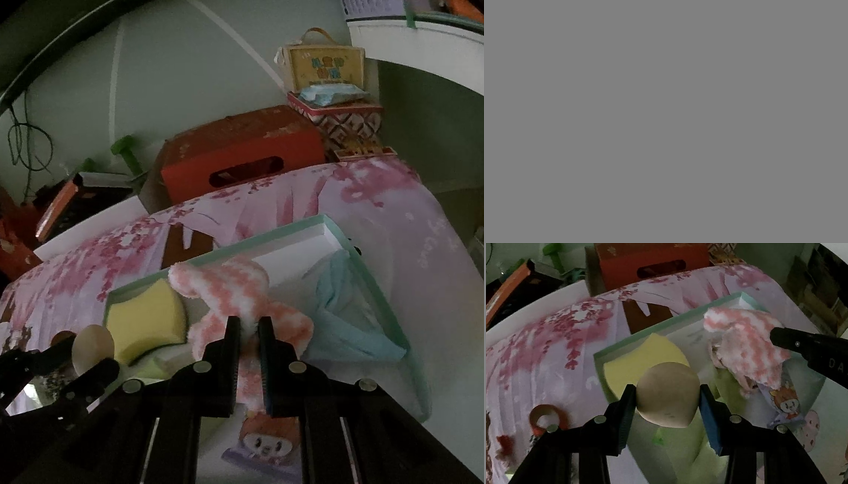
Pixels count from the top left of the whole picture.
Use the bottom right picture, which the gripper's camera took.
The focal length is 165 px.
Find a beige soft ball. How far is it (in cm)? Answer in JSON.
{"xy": [667, 394], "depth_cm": 10.9}
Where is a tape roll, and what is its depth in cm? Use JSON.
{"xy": [544, 416], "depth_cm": 17.7}
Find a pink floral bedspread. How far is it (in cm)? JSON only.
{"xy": [541, 355], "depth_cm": 23.9}
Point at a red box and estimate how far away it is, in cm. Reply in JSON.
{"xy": [647, 256], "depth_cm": 38.9}
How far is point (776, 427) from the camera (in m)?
0.065
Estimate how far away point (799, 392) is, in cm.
18.7
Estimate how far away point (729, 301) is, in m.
0.285
